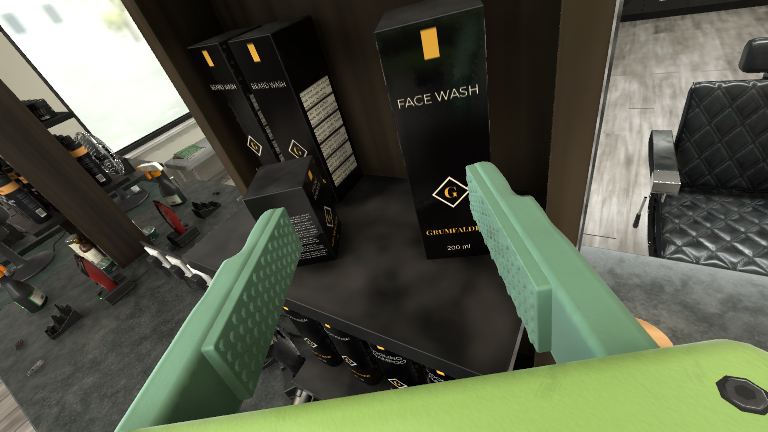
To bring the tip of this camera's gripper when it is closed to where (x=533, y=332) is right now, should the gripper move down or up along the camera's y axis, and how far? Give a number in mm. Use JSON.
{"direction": "down", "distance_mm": 33}

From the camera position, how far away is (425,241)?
0.232 meters

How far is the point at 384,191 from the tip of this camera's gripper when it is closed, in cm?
17.9

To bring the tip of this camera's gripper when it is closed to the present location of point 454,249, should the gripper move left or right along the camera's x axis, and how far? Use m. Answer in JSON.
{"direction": "right", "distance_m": 0.051}

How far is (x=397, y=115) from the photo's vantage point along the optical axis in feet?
0.575

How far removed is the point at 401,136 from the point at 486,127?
44 millimetres

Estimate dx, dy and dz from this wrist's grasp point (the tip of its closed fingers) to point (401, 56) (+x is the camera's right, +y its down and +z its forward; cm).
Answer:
(1.0, -6.9, 1.0)

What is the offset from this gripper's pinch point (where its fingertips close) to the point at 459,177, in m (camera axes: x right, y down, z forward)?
(0.046, -0.017, 0.050)

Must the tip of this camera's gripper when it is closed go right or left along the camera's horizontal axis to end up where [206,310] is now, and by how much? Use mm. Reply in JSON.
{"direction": "left", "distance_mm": 46}

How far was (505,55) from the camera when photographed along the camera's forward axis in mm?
218

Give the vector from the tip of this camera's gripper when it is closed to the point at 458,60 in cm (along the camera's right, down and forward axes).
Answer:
(3.6, -6.6, 0.9)

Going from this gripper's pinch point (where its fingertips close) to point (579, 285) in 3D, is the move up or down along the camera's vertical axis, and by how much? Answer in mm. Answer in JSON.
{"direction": "down", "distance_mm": 20}

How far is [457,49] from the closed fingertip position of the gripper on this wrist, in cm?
7.8

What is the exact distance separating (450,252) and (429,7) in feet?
0.485

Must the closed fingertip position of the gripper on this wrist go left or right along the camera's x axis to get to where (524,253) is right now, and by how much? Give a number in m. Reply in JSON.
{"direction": "right", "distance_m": 0.036}

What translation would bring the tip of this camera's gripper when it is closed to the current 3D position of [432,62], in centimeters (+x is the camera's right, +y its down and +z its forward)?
(2.5, -6.6, 1.1)

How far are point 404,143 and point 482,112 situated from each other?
1.69 inches

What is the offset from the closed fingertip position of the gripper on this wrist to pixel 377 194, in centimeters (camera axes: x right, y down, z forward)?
(-0.4, -1.5, 17.7)

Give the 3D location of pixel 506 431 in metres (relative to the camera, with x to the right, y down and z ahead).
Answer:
(0.014, 0.025, 0.039)

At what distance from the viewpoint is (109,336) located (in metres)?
1.032
